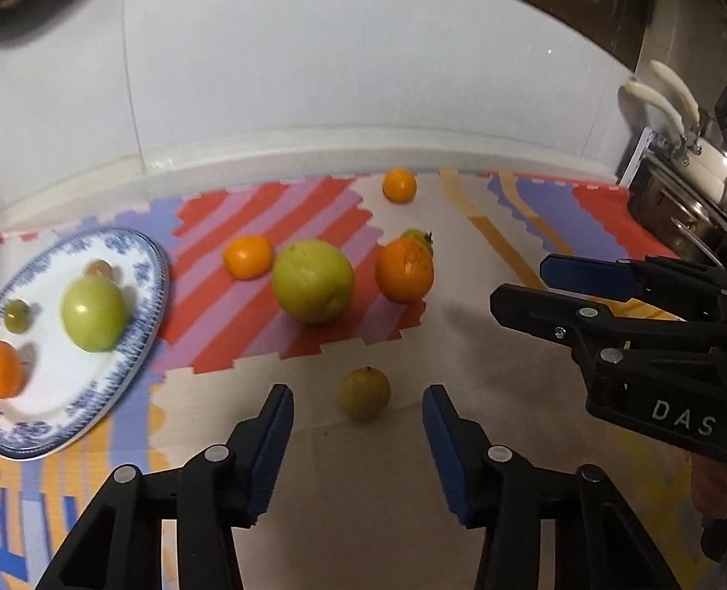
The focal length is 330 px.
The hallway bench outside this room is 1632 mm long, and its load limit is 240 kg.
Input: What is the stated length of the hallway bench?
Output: The hallway bench is stated to be 1632 mm long.
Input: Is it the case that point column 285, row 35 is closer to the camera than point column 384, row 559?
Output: no
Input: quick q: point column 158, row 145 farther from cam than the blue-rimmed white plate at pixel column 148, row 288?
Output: yes
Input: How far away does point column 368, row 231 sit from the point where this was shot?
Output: 27.4 cm
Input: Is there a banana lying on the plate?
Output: No, there is no banana on the plate.
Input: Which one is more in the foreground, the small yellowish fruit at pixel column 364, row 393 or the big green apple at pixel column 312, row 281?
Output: the small yellowish fruit
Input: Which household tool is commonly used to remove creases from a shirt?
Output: A clothes iron.
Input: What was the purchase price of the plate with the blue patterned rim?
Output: The price of the plate cannot be determined from the photo.
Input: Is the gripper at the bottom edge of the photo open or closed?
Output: It is open.
